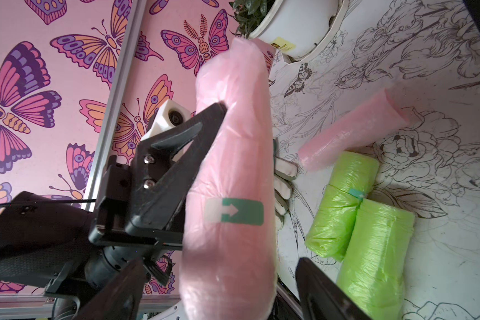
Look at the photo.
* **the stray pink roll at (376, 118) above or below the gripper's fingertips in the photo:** above
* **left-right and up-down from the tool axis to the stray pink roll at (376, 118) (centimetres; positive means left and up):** (-20.0, 2.9)
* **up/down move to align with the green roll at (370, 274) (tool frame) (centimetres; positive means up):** -10.5
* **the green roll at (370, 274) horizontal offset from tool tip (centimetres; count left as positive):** -16.5
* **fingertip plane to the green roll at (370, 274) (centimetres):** 7.1
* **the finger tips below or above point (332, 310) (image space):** above
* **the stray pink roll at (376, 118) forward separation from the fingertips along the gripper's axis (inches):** 7.0
